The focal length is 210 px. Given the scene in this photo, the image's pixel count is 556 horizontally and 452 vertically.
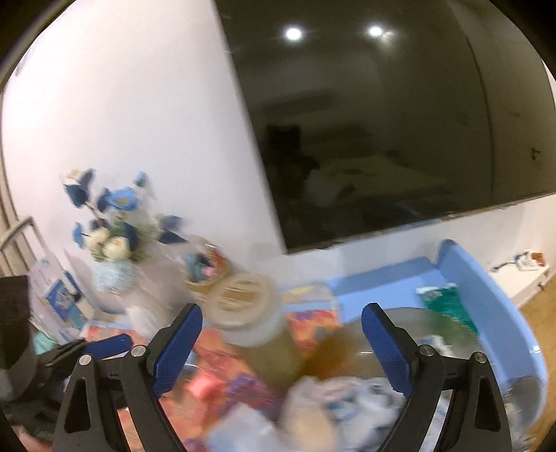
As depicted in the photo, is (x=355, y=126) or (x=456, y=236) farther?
(x=456, y=236)

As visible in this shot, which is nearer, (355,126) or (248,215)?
(355,126)

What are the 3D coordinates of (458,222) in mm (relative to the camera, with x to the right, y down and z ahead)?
(446, -62, 403)

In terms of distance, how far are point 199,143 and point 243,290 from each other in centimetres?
27.4

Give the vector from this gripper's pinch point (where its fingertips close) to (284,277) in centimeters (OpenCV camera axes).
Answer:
(0.7, 3.1, 34.5)

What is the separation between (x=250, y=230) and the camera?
0.414 m

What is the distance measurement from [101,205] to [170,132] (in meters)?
0.222

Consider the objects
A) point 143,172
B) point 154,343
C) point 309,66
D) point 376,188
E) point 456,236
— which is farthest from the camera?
point 456,236

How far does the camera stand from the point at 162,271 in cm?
46.4

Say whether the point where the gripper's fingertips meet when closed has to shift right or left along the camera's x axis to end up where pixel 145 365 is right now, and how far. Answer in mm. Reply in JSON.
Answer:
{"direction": "left", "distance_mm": 50}

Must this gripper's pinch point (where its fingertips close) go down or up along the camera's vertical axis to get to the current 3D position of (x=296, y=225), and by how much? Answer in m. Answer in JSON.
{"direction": "up", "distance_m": 0.066}

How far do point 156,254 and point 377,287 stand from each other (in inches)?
19.63

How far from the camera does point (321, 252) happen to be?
0.441 m

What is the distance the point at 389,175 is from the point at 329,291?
27.4 centimetres

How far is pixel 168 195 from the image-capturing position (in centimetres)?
37.0

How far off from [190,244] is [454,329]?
506 mm

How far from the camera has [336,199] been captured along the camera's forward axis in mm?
273

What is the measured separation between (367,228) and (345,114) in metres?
0.159

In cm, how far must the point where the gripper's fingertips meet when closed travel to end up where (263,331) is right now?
6.1

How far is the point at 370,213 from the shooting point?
0.918ft

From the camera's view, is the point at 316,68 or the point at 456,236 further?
the point at 456,236

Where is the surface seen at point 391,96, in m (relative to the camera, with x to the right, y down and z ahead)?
(0.143, -0.195, 0.199)

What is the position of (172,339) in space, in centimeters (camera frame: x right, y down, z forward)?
(-4.4, 3.8, 7.5)

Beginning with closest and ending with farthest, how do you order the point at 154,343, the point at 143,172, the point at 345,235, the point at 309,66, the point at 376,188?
the point at 154,343
the point at 309,66
the point at 376,188
the point at 345,235
the point at 143,172

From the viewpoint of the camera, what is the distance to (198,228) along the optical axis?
40.9 cm

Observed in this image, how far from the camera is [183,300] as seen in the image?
51.0cm

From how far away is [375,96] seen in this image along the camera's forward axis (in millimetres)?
202
